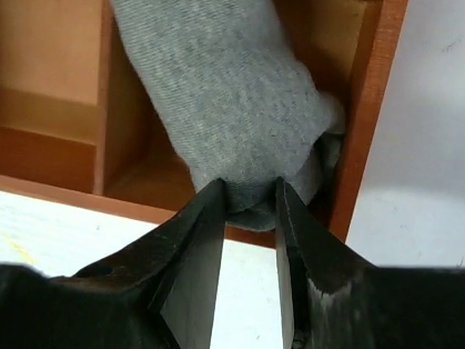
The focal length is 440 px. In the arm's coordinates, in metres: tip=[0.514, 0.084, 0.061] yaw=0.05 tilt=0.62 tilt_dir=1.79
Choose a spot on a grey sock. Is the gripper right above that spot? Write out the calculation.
Grey sock: at (242, 110)
Spot straight below the gripper: (249, 193)
Error right in the picture ≈ 0.002 m
Error up in the picture ≈ 0.032 m
Picture right, in the arm's axes = (cos(yaw), sin(yaw)) = (cos(0.05), sin(0.05)) = (0.999, 0.050)
Picture up, in the arm's axes = (-sin(yaw), cos(yaw)) = (-0.050, 0.999)
Move = error right × picture right + error up × picture up = 0.002 × (0.999, 0.050) + 0.032 × (-0.050, 0.999) = (0.000, 0.032) m
Target = tip + move = (0.514, 0.084) + (0.000, 0.032) = (0.514, 0.116) m
Distance to move = √(0.000² + 0.032²) = 0.032 m
Lined up (within 0.02 m)? 0.032 ≥ 0.02, so no
